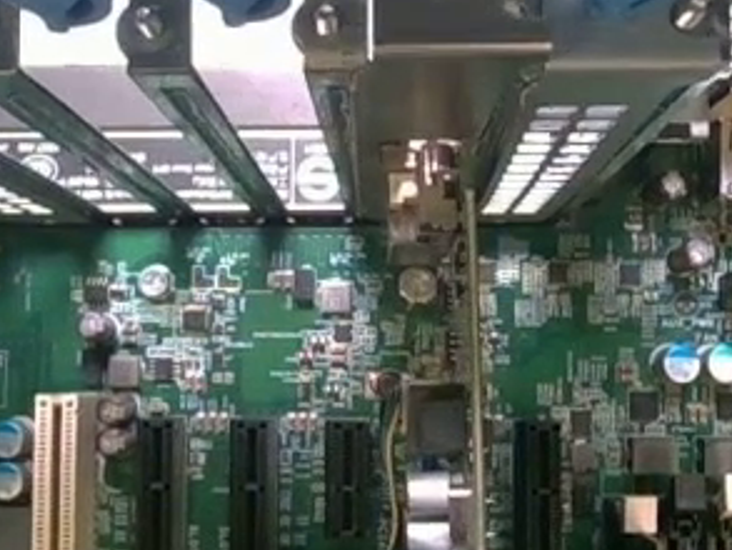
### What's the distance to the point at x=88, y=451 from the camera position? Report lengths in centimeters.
Approx. 21.1 cm

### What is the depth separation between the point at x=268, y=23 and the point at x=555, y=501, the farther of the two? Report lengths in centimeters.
Approx. 9.5 cm

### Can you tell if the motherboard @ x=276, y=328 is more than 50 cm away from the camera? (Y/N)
N

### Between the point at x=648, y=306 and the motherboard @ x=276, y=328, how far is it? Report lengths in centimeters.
Approx. 8.2 cm

